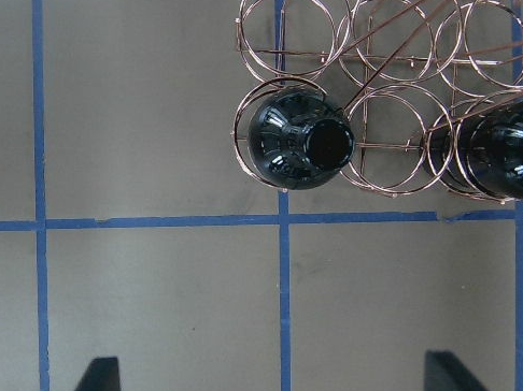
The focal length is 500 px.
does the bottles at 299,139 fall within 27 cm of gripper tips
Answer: yes
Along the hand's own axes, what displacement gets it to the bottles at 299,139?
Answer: 2.2 cm to the right / 6.9 cm up / 9.9 cm forward
